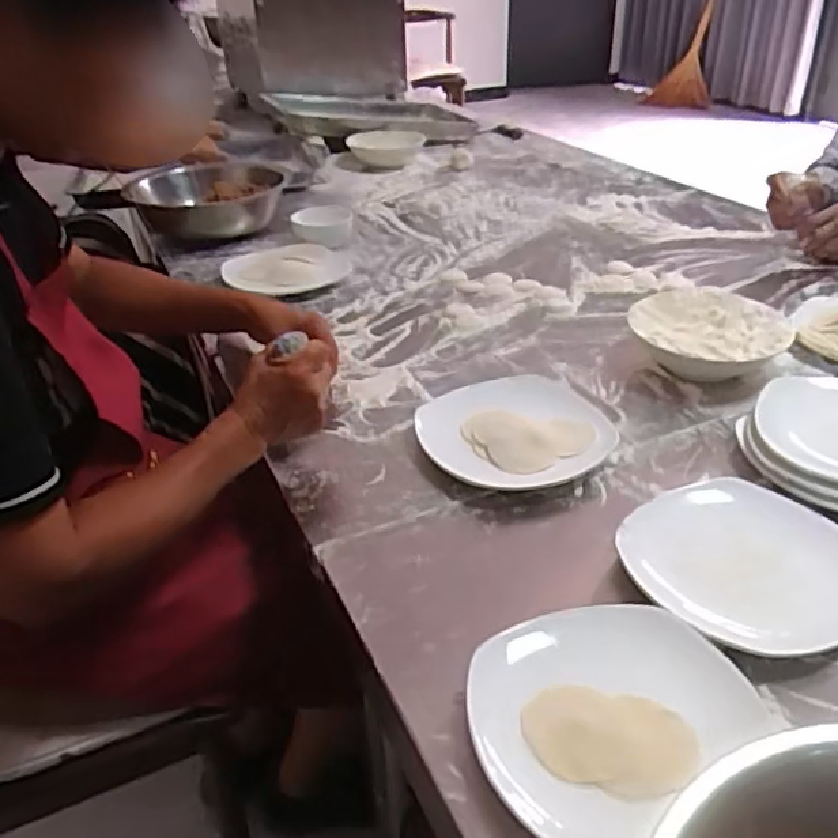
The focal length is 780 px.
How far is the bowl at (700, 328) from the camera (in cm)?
89.4
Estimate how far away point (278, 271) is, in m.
1.19
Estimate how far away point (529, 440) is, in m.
0.75
